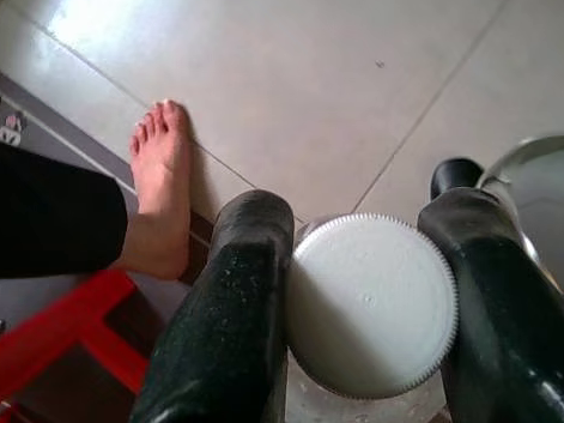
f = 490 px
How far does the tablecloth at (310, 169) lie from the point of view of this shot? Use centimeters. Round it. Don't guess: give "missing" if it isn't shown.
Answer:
missing
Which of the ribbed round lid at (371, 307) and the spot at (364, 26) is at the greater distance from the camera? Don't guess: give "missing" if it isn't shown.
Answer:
The spot at (364, 26).
